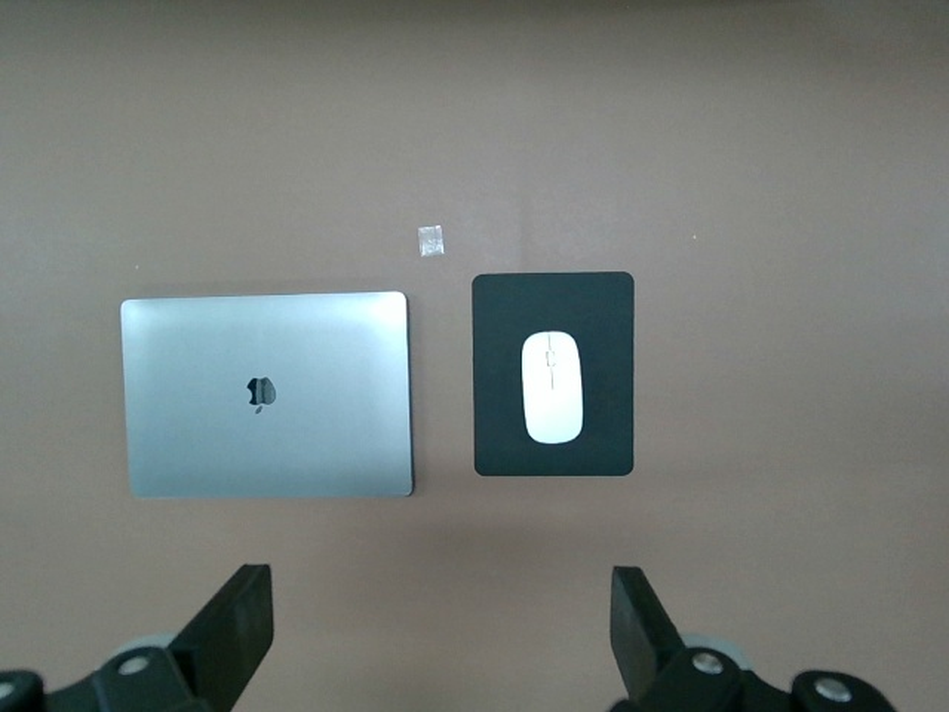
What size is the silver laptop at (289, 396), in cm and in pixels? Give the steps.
Real size ≈ 30.3 cm
Edges: (125, 401), (408, 393)
Apparent size = √((408 - 125)² + (401 - 393)²) = 283 px
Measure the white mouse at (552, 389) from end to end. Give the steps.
Real size ≈ 11.3 cm
Edges: (552, 331), (552, 442)
Apparent size = 442 - 331 = 111 px
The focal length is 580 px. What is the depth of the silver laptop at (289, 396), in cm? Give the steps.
Distance = focal length · real size / apparent size = 580 · 30.3 / 283 = 62.1 cm
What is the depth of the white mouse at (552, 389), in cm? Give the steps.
Distance = focal length · real size / apparent size = 580 · 11.3 / 111 = 59.0 cm
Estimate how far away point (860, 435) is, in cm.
57.4
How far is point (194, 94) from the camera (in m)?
0.59
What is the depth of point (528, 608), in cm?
60.1
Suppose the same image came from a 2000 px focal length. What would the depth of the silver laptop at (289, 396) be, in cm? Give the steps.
Distance = focal length · real size / apparent size = 2000 · 30.3 / 283 = 214.1 cm
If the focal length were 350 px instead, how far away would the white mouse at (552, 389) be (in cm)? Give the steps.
Distance = focal length · real size / apparent size = 350 · 11.3 / 111 = 35.6 cm
